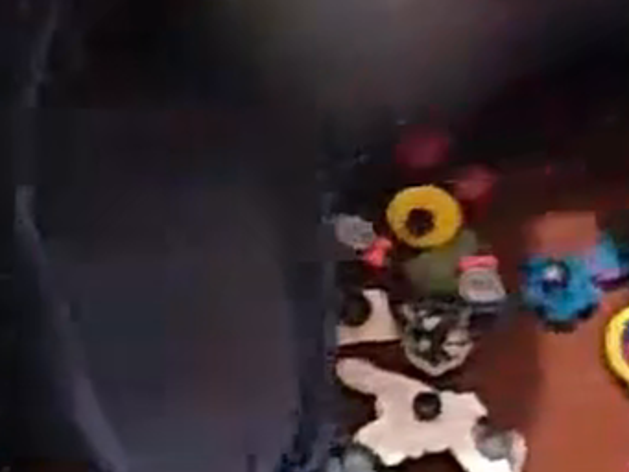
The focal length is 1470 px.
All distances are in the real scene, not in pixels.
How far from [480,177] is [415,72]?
0.044 meters

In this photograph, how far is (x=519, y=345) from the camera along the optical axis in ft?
1.634

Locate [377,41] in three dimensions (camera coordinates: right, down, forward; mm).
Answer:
(22, -69, 526)

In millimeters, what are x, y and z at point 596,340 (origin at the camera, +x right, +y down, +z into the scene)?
(95, 35, 501)

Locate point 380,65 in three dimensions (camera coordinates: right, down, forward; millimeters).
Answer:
(24, -61, 526)

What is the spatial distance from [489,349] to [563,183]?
0.074 meters

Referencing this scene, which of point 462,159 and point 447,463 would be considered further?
point 462,159

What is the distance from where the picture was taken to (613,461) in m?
0.479

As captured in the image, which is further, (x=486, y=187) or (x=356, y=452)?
(x=486, y=187)

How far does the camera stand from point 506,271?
51.1 cm

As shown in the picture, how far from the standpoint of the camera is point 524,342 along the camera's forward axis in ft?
1.639

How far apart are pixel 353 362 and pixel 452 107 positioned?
0.106 m

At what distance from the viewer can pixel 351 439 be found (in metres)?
0.464

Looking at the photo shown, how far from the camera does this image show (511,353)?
0.496 m

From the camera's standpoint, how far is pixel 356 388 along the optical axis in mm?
473

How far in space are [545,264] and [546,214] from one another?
2.1 cm

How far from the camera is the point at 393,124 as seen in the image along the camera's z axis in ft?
1.723

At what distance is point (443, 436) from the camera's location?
46.8 cm

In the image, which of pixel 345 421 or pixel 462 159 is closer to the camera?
pixel 345 421

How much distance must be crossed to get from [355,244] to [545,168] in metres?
0.077

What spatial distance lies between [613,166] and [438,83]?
0.227ft
